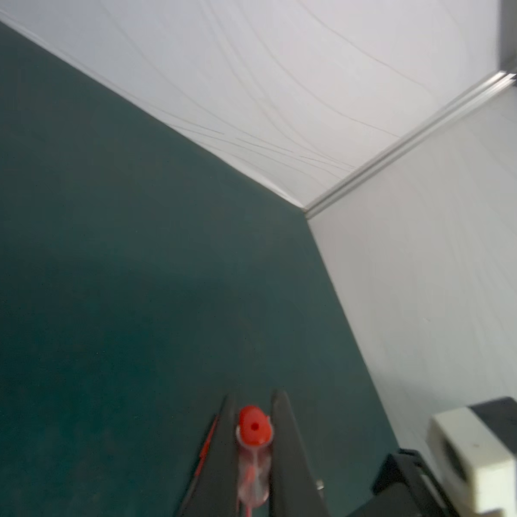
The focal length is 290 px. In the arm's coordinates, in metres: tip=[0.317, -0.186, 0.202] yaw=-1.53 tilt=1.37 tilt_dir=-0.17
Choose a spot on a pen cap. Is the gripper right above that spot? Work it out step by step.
Pen cap: at (253, 447)
Spot straight below the gripper: (36, 491)
Gap right in the image ≈ -0.012 m, after correcting for the viewing angle (in raw pixels, the point is right of the landing spot)
Gap up in the image ≈ -0.014 m, after correcting for the viewing angle (in raw pixels, the point is above the landing spot)
Image right, in the arm's axes = (cos(yaw), sin(yaw)) = (cos(-1.53), sin(-1.53)) = (0.041, -0.999)
Image up, in the arm's axes = (-sin(yaw), cos(yaw)) = (0.999, 0.041)
Move = gap right × image right + gap up × image up = -0.012 × (0.041, -0.999) + (-0.014) × (0.999, 0.041) = (-0.014, 0.011) m
Goal = tip + move = (0.317, -0.186) + (-0.014, 0.011) = (0.303, -0.175) m
Length of the move = √((-0.014)² + 0.011²) = 0.018 m
Lined up (within 0.02 m)? 0.018 < 0.02, so yes
